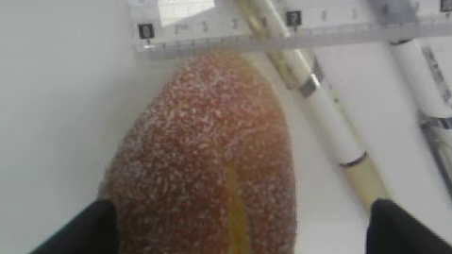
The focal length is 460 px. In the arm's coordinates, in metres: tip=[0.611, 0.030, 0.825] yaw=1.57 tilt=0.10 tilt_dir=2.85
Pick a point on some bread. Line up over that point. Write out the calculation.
Bread: at (207, 213)
Spot straight below the gripper: (243, 234)
Error right in the picture ≈ -0.009 m
Error up in the picture ≈ 0.009 m
Picture right, in the arm's axes = (cos(yaw), sin(yaw)) = (cos(1.57), sin(1.57)) = (0.001, 1.000)
Picture up, in the arm's axes = (-sin(yaw), cos(yaw)) = (-1.000, 0.001)
Move = error right × picture right + error up × picture up = -0.009 × (0.001, 1.000) + 0.009 × (-1.000, 0.001) = (-0.009, -0.009) m
Goal = tip + move = (0.611, 0.030) + (-0.009, -0.009) = (0.602, 0.021) m
Length of the move = √((-0.009)² + (-0.009)²) = 0.013 m
Lined up before moving (within 0.02 m)? 0.013 < 0.02, so yes
